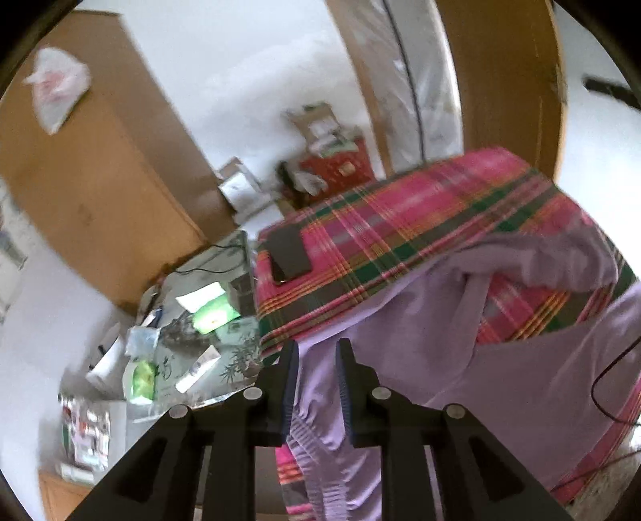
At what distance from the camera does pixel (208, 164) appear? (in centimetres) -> 120.4 cm, roughly.
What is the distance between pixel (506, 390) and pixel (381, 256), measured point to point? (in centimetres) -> I'd say 29.9 cm.
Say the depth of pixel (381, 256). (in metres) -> I'd estimate 0.422 m.
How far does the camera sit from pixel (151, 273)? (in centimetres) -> That's 100.4 cm.
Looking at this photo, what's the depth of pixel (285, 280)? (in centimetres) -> Somewhere near 45.6 cm.
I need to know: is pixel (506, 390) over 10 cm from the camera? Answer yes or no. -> Yes
